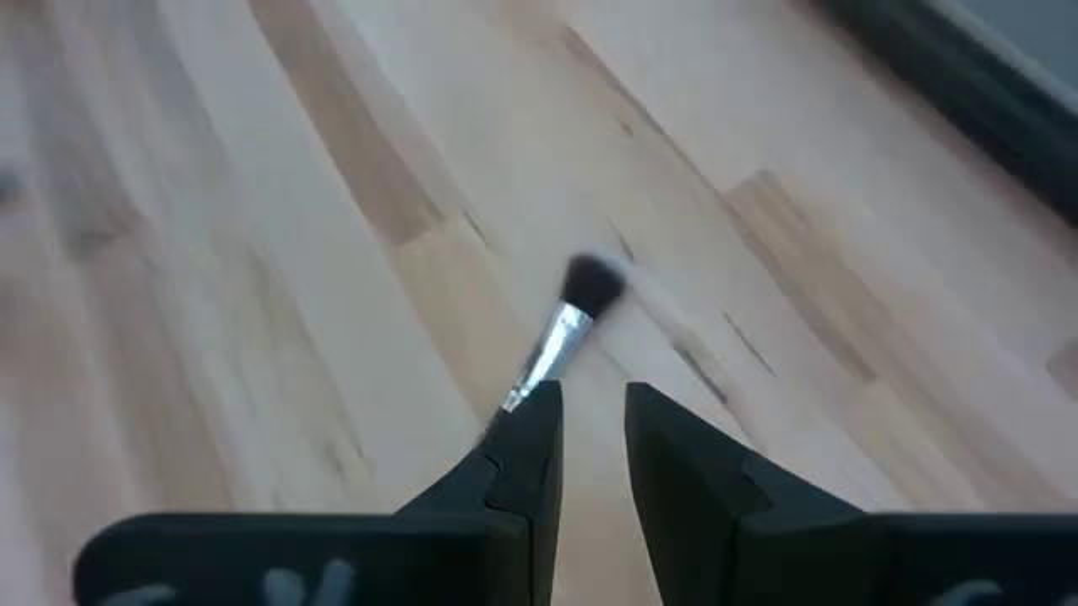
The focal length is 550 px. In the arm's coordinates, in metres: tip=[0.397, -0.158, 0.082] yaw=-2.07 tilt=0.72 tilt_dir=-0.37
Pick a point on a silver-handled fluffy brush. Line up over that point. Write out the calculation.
Silver-handled fluffy brush: pixel (593, 287)
Spot straight below the gripper: (598, 446)
Gap right in the picture ≈ -0.001 m
Gap up in the picture ≈ 0.062 m
Picture right, in the arm's axes = (cos(yaw), sin(yaw)) = (cos(-2.07), sin(-2.07)) = (-0.479, -0.878)
Picture up, in the arm's axes = (-sin(yaw), cos(yaw)) = (0.878, -0.479)
Move = gap right · picture right + gap up · picture up = -0.001 · (-0.479, -0.878) + 0.062 · (0.878, -0.479) = (0.055, -0.029) m
Goal = tip + move = (0.397, -0.158) + (0.055, -0.029) = (0.452, -0.187) m
Distance to move = √(0.055² + (-0.029)²) = 0.062 m
Lined up already (within 0.02 m)? 0.062 ≥ 0.02, so no
